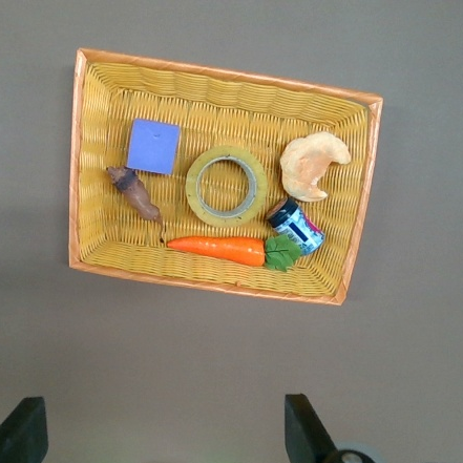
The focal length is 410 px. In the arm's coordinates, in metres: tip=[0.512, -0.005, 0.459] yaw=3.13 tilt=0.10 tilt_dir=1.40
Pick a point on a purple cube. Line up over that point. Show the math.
Purple cube: at (152, 147)
Where the gripper would land: (187, 228)
Gap right in the image ≈ -0.043 m
Gap up in the image ≈ 0.116 m
Image right, in the arm's axes = (cos(yaw), sin(yaw)) = (cos(3.13), sin(3.13)) = (-1.000, 0.012)
Image up, in the arm's axes = (-sin(yaw), cos(yaw)) = (-0.012, -1.000)
Move = gap right × image right + gap up × image up = -0.043 × (-1.000, 0.012) + 0.116 × (-0.012, -1.000) = (0.042, -0.117) m
Target = tip + move = (0.512, -0.005) + (0.042, -0.117) = (0.554, -0.122) m
Length of the move = √(0.042² + (-0.117)²) = 0.124 m
Lined up before moving (within 0.02 m)? 0.124 ≥ 0.02, so no
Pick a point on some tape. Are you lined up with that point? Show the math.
Tape: at (244, 158)
Where the gripper would land: (187, 228)
Gap right in the image ≈ 0.077 m
Gap up in the image ≈ 0.102 m
Image right, in the arm's axes = (cos(yaw), sin(yaw)) = (cos(3.13), sin(3.13)) = (-1.000, 0.012)
Image up, in the arm's axes = (-sin(yaw), cos(yaw)) = (-0.012, -1.000)
Move = gap right × image right + gap up × image up = 0.077 × (-1.000, 0.012) + 0.102 × (-0.012, -1.000) = (-0.078, -0.101) m
Target = tip + move = (0.512, -0.005) + (-0.078, -0.101) = (0.434, -0.106) m
Length of the move = √((-0.078)² + (-0.101)²) = 0.128 m
Lined up (within 0.02 m)? 0.128 ≥ 0.02, so no
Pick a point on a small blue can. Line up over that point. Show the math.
Small blue can: at (286, 215)
Where the gripper would land: (187, 228)
Gap right in the image ≈ 0.137 m
Gap up in the image ≈ 0.023 m
Image right, in the arm's axes = (cos(yaw), sin(yaw)) = (cos(3.13), sin(3.13)) = (-1.000, 0.012)
Image up, in the arm's axes = (-sin(yaw), cos(yaw)) = (-0.012, -1.000)
Move = gap right × image right + gap up × image up = 0.137 × (-1.000, 0.012) + 0.023 × (-0.012, -1.000) = (-0.137, -0.021) m
Target = tip + move = (0.512, -0.005) + (-0.137, -0.021) = (0.375, -0.026) m
Length of the move = √((-0.137)² + (-0.021)²) = 0.139 m
Lined up before moving (within 0.02 m)? 0.139 ≥ 0.02, so no
